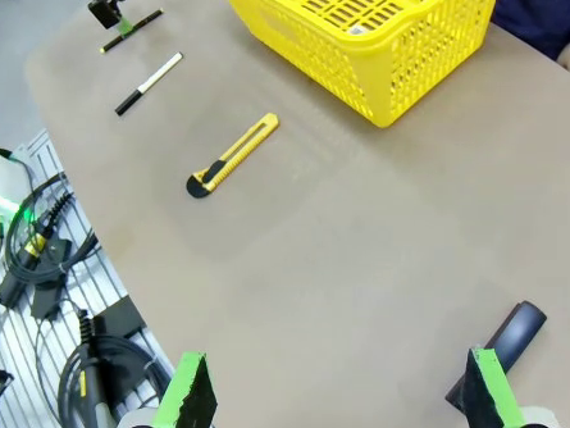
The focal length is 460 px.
Input: Compute the norm of the vector from the point near (518,331) to the point at (304,276). Answer in centimetres.
Output: 22.9 centimeters
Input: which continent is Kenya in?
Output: Africa
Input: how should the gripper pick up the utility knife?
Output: Grip it around the middle of the handle with the blade retracted, and keep clear of the blade end.
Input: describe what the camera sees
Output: A tabletop with a yellow plastic basket, a utility knife, a pen and a dark object near the green-tipped gripper fingers, with cables off to the left.
Input: Check whether the distance from the camera to the point near (518,331) exceeds 15 centimeters.
Output: Yes
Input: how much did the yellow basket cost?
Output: Can't tell from a photo.
